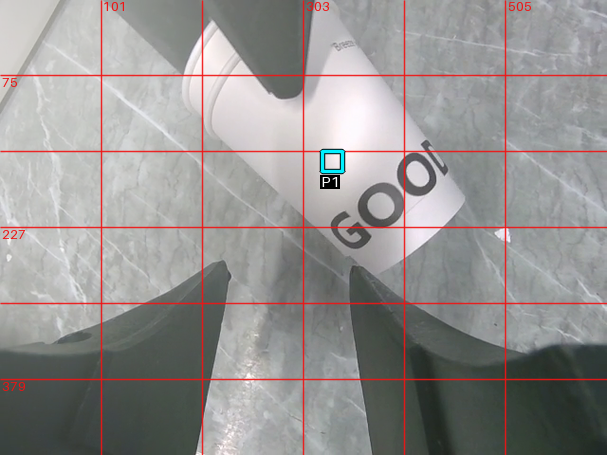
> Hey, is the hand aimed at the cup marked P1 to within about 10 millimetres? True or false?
false
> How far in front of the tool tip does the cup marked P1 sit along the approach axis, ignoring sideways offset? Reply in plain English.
Around 39 millimetres to go.
